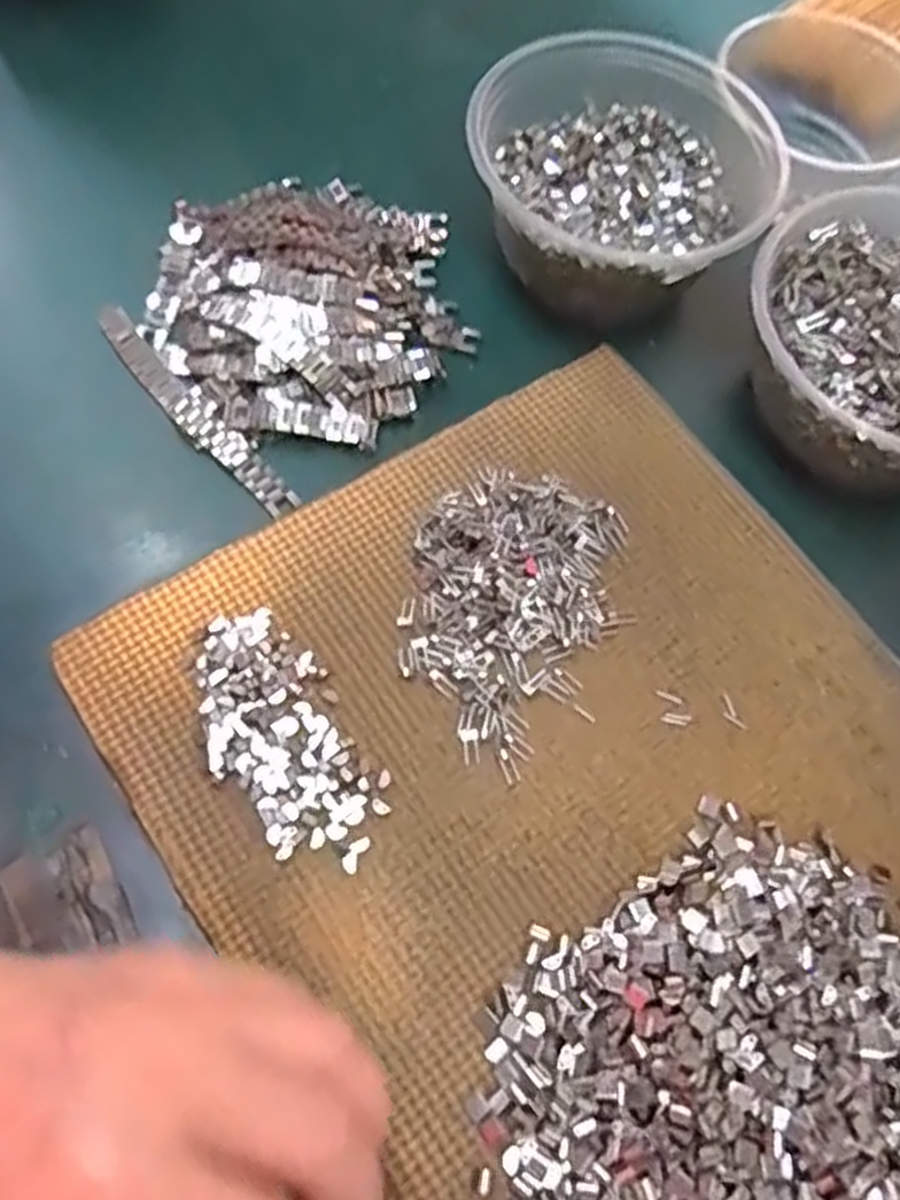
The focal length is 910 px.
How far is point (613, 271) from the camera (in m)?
0.38
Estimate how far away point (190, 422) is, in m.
0.38
